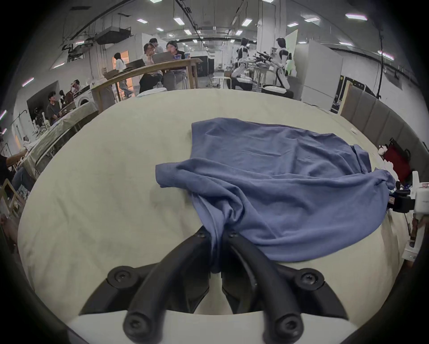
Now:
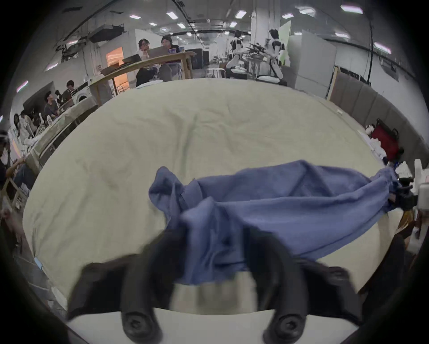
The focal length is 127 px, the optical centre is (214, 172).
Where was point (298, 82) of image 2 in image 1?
[304, 93]
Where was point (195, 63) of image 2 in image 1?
[200, 70]
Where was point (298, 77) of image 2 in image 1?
[305, 88]
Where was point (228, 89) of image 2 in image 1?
[238, 106]
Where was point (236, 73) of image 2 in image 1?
[241, 83]
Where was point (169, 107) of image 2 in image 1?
[166, 130]
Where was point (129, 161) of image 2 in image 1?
[112, 224]
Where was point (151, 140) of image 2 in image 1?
[139, 190]
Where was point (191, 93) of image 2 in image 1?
[194, 109]
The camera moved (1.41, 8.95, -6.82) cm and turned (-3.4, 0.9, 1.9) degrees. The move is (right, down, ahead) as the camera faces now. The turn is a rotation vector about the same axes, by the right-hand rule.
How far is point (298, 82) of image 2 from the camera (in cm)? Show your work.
In image 1: (304, 93)
Lens distortion: too large to triangulate
Depth by eye ≈ 206.9 cm
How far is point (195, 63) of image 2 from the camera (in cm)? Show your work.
In image 1: (200, 70)
Lens distortion: too large to triangulate
Depth by eye ≈ 540.8 cm
